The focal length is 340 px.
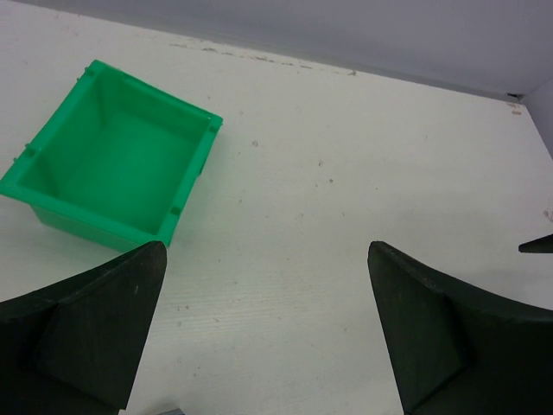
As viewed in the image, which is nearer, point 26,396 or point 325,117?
point 26,396

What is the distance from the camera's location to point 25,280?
280mm

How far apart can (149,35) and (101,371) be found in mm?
450

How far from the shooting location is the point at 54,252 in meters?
0.296

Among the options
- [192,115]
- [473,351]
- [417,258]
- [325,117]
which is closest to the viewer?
[473,351]

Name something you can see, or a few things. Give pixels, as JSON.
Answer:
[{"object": "green bin", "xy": [186, 173]}]

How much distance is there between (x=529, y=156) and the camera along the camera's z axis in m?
0.657

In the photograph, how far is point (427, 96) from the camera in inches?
23.88

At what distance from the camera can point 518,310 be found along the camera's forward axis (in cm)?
7.1

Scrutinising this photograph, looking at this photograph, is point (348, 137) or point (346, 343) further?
point (348, 137)

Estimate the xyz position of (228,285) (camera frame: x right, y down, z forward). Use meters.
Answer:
(-0.054, 0.076, 0.341)

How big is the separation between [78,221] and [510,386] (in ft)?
0.870

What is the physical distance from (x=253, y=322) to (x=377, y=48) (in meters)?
0.490

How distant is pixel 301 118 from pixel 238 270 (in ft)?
0.773

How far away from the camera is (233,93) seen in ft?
1.457

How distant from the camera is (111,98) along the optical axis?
0.344m

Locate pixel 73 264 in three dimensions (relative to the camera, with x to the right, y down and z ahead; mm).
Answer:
(-186, 49, 297)

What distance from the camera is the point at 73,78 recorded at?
1.213ft
